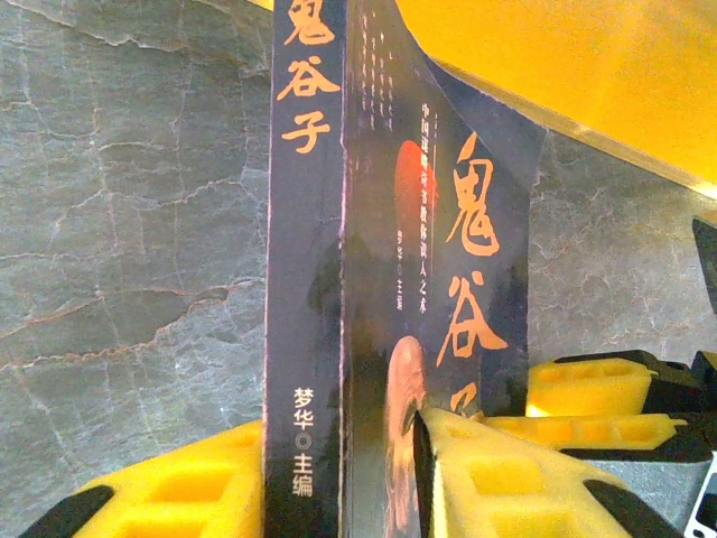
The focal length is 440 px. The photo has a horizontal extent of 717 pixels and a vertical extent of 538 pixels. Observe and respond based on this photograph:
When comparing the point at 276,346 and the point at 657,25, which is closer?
the point at 276,346

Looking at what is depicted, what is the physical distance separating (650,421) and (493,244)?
8.2 centimetres

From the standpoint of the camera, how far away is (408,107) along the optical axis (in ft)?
0.373

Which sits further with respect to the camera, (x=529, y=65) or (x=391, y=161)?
(x=529, y=65)

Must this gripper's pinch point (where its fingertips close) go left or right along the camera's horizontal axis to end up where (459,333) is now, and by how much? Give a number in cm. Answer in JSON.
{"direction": "right", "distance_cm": 3.7}

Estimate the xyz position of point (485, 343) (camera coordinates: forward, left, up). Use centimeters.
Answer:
(17.5, -5.3, -2.9)

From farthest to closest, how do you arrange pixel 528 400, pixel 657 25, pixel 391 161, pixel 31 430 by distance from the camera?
pixel 657 25, pixel 528 400, pixel 31 430, pixel 391 161

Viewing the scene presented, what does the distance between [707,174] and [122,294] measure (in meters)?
0.323

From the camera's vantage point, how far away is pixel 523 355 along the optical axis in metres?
0.192

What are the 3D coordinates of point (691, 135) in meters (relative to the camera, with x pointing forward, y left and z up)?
(0.260, -0.202, 0.080)

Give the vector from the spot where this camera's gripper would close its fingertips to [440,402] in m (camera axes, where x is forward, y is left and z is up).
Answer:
(0.047, -0.027, -0.008)

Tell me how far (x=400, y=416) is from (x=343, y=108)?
0.069 meters

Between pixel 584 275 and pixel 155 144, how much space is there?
208 millimetres

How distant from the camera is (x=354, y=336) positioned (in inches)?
2.94

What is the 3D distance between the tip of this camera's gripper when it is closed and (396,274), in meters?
0.036

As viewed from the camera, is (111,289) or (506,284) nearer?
(111,289)

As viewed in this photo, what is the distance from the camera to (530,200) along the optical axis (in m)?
0.211

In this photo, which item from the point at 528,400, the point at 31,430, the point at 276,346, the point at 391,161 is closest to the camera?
the point at 276,346

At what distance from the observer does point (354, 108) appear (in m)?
0.076

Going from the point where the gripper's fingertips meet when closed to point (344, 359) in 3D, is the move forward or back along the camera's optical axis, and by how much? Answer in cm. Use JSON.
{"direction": "back", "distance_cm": 2.4}

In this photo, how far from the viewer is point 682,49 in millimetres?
257

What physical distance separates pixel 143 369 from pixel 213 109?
0.283 ft

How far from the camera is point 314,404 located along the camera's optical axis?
6.8 cm

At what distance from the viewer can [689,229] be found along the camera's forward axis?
10.88 inches

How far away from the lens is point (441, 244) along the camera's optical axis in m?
0.142

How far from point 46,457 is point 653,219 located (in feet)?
1.012

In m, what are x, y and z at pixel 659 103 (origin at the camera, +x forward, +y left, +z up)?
(0.246, -0.173, 0.094)
